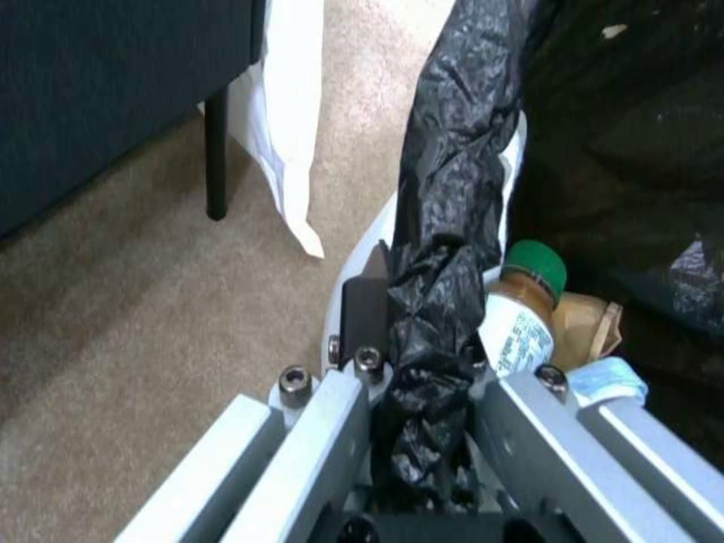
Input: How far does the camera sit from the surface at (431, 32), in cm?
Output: Approximately 85.9 cm.
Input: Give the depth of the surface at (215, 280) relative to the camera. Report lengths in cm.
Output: The depth is 46.4 cm.
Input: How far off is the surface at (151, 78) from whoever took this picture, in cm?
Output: Somewhere near 26.8 cm.
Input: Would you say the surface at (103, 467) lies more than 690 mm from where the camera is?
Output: No
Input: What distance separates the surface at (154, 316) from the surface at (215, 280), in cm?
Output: ~7.5 cm
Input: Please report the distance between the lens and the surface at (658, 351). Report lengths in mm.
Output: 223 mm, roughly.
